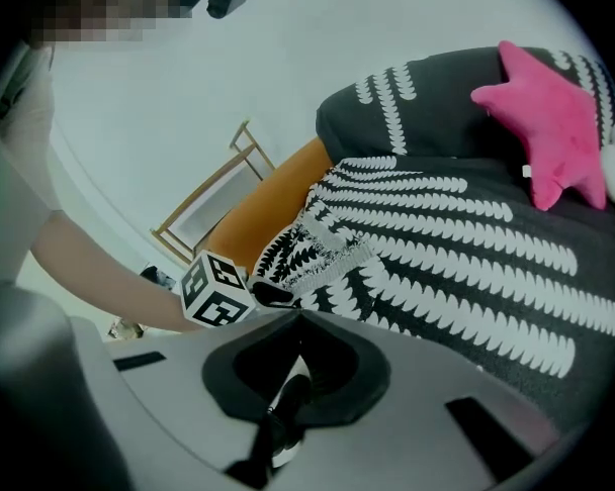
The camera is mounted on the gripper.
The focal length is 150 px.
Input: Length of the straight line joining the point at x=265, y=138 and the marker cube located at x=216, y=289? I need it in millimeters. Leave out the unit. It may not be in the frame, in which case answer 'unknown'.
Output: 1025
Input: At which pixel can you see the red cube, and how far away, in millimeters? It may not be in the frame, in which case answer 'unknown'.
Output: unknown
